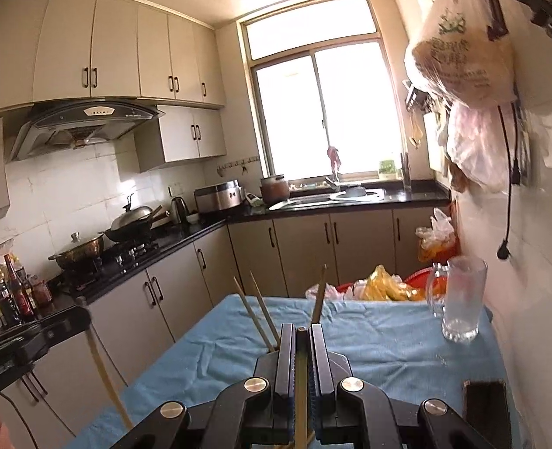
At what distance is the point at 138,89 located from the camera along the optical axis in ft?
4.439

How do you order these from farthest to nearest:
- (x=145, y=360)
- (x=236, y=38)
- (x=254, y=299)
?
(x=236, y=38) > (x=145, y=360) > (x=254, y=299)

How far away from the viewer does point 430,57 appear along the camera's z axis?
0.411 m

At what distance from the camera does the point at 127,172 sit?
171.6cm

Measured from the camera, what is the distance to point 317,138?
6.943 feet

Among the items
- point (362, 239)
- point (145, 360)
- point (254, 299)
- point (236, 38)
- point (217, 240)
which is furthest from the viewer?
point (236, 38)

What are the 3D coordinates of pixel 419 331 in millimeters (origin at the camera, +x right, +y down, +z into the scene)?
(292, 212, 458)

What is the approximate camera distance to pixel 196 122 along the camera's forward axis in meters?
1.981

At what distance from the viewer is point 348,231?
5.017ft

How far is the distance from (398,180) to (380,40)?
3.855 ft

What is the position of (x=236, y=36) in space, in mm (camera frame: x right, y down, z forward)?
(-388, -1727, 2000)

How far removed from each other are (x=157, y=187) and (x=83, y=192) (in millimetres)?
666

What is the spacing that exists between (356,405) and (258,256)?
5.856 feet

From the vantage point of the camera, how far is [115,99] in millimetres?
1173

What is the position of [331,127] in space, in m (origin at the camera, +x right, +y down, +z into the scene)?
(0.426, -0.795, 2.039)

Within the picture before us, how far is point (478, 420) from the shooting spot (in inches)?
8.38

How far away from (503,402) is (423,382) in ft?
0.486

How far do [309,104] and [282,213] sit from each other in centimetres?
102.9

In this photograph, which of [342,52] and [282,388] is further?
[342,52]

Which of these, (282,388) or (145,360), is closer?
(282,388)

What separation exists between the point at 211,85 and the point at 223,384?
2226 millimetres

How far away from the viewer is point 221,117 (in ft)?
7.428

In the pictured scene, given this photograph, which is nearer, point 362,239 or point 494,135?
point 494,135
